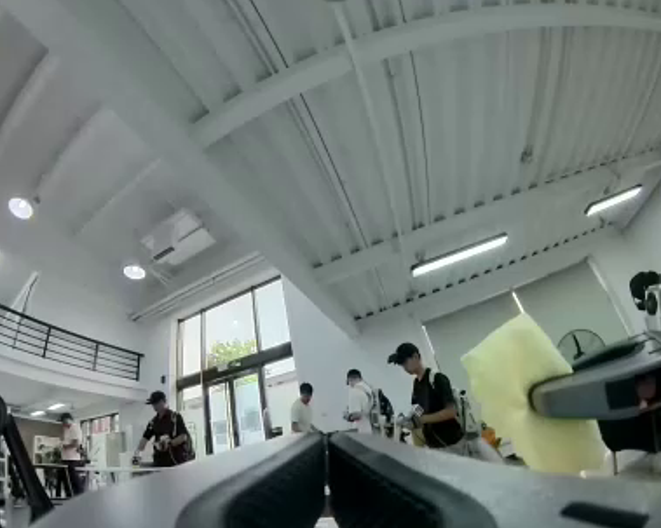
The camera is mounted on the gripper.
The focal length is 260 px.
(1) Which is the more distant of the point at (302, 194) and the point at (265, 342)?
Solution: the point at (265, 342)
(2) Say the depth of the point at (213, 225).
Solution: ~5.5 meters
(3) Check which of the point at (210, 220) and the point at (349, 314) is farther from the camera.
Solution: the point at (210, 220)
